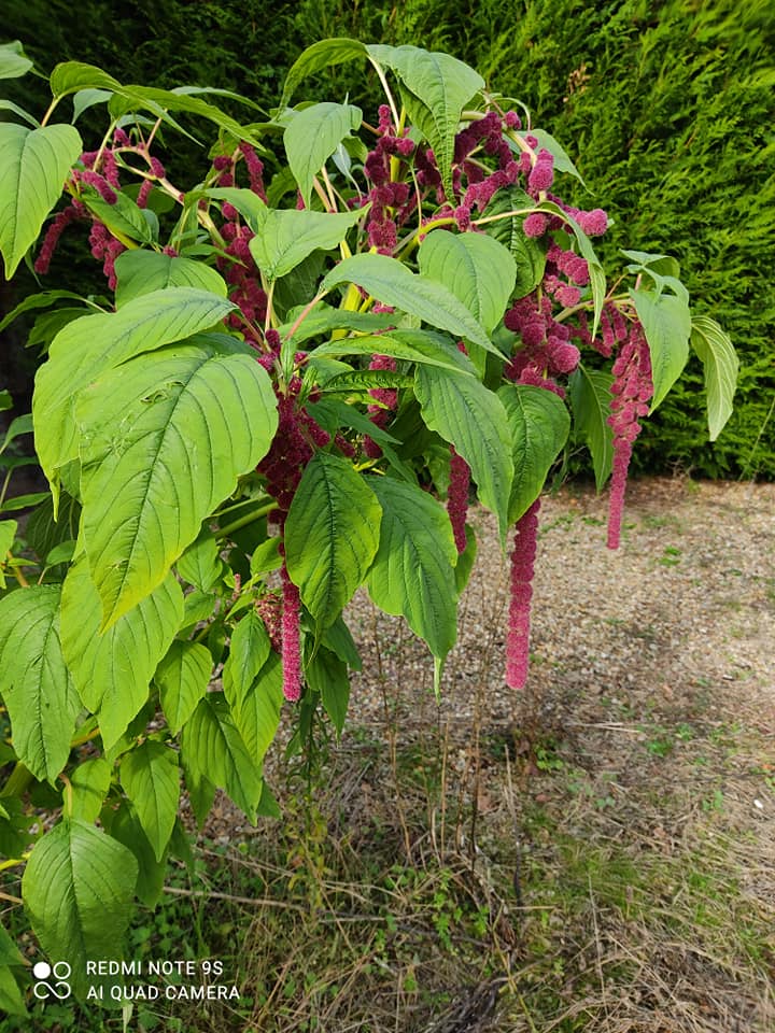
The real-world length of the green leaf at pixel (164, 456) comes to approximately 166 millimeters.
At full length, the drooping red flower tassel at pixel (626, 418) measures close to 229 millimeters.
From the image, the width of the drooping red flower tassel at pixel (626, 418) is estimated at 33 millimeters.
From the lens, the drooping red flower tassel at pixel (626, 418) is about 833 millimeters away.
